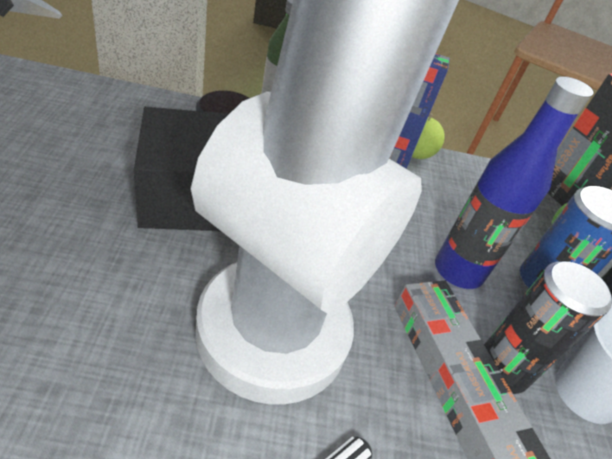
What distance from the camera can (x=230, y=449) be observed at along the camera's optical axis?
38.4 centimetres

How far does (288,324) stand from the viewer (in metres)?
0.384

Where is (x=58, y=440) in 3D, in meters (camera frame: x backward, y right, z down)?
(-0.364, -0.184, 0.157)

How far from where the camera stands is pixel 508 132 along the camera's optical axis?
7.615 feet

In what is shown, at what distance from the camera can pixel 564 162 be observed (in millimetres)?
688

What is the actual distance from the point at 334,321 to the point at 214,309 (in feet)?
0.351

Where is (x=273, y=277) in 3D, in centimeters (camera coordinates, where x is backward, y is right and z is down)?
(-34.9, -2.3, 3.3)

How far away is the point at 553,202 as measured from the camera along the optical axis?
70.7cm

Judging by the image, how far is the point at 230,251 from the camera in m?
0.529

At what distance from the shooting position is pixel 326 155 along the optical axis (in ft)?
0.922

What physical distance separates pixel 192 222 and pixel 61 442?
243 mm

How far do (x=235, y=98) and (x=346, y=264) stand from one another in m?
0.446

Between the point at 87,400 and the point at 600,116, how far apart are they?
25.70 inches

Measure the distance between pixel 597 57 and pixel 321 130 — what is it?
6.632 ft

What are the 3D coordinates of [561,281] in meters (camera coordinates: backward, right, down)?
(-0.393, 0.198, 0.040)

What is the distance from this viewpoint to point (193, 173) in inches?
19.07

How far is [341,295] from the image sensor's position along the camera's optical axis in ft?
1.103
